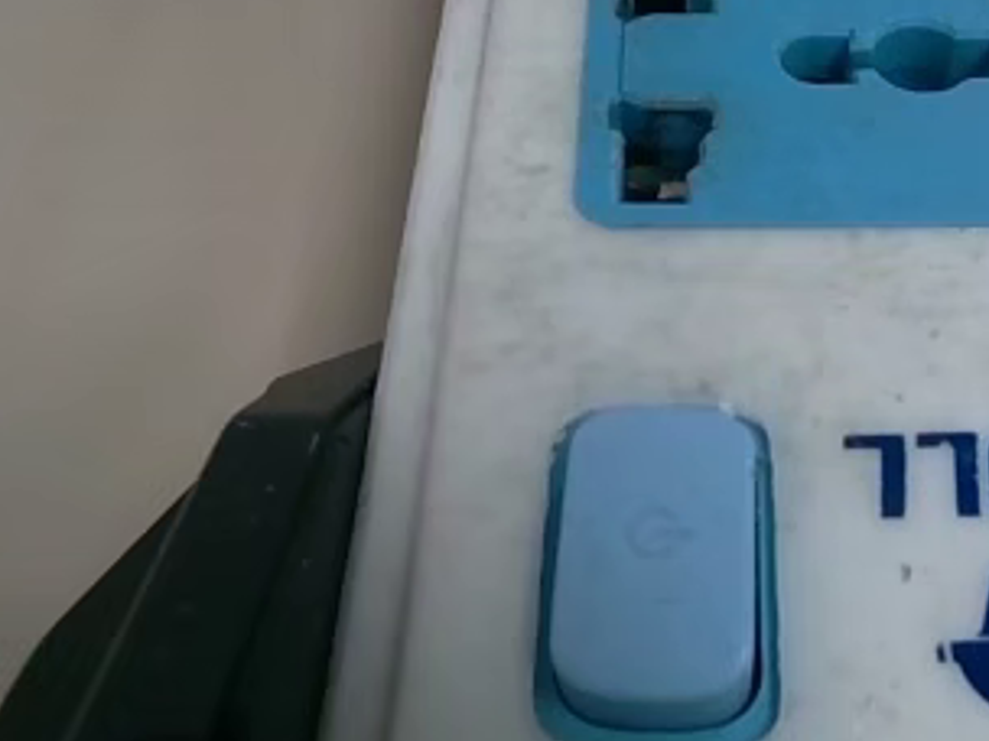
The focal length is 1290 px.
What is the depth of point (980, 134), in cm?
8.9
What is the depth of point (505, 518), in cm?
7.2
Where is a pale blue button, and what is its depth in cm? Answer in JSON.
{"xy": [655, 576], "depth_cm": 6.7}
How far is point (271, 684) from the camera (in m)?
0.064
